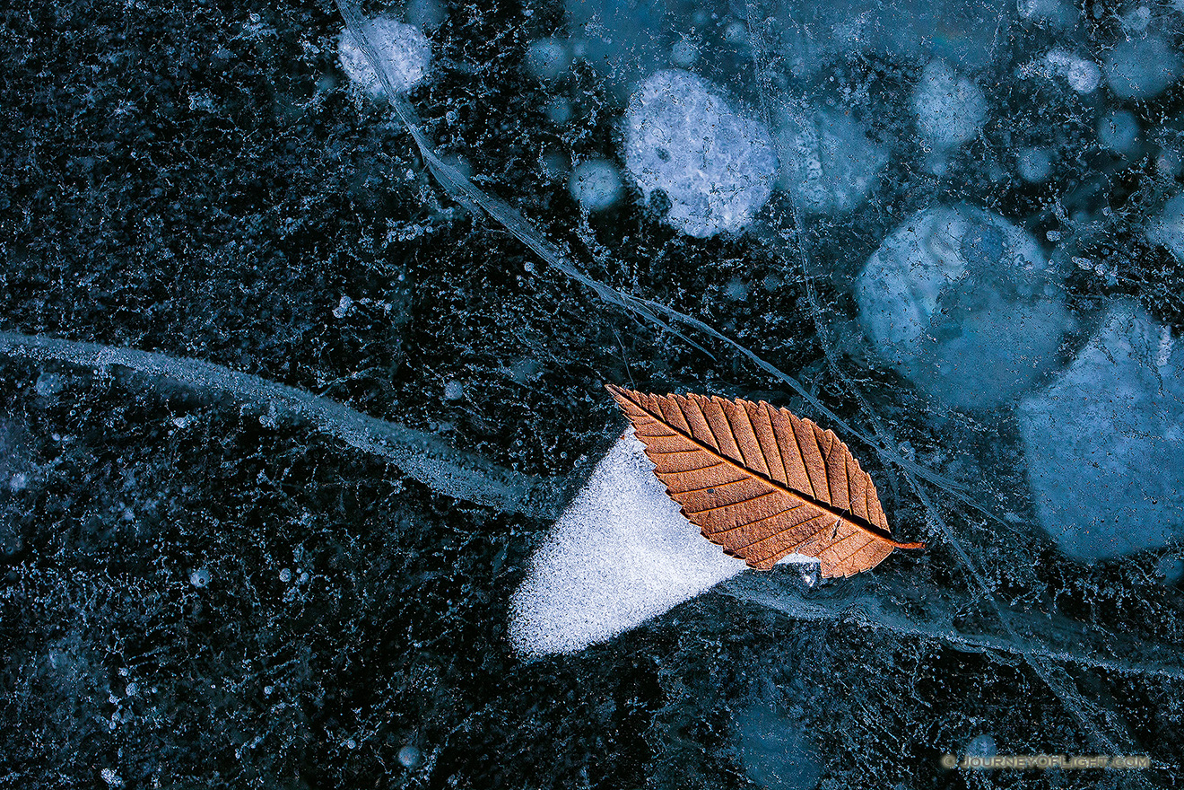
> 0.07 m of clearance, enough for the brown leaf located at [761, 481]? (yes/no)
yes
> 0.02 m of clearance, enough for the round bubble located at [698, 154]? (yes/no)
no
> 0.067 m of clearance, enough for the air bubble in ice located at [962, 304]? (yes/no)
yes
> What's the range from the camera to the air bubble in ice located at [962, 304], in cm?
about 18.8 cm
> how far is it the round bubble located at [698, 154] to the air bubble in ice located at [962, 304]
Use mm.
about 63 mm
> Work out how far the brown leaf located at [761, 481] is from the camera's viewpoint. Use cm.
about 18.0 cm
